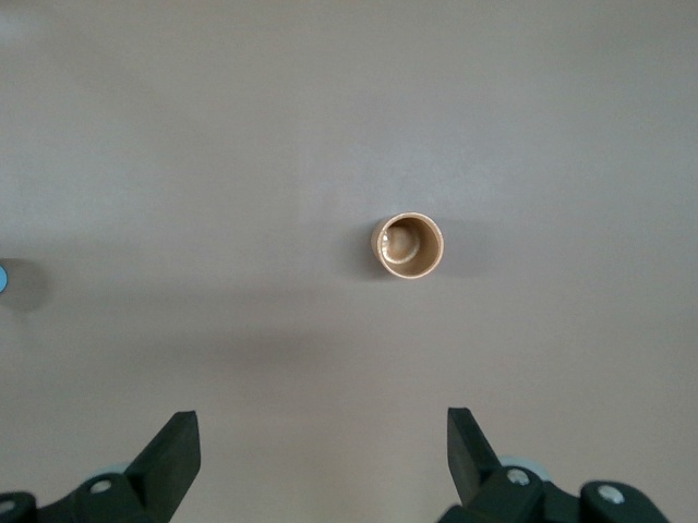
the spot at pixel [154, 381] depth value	66.1 cm
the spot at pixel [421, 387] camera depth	65.7 cm
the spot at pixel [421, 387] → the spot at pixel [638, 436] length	35.5 cm
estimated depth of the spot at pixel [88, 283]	64.7 cm
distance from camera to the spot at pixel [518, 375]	65.4 cm
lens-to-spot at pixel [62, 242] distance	64.1 cm
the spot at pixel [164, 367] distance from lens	65.9 cm
